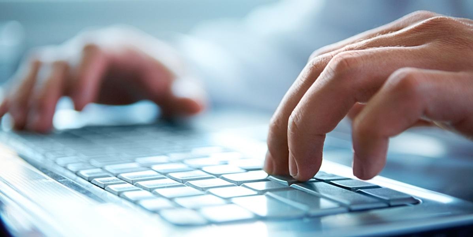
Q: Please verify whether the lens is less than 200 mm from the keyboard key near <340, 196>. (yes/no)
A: no
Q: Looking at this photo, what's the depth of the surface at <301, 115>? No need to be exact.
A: 329 mm
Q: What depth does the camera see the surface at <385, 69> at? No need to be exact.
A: 315 mm
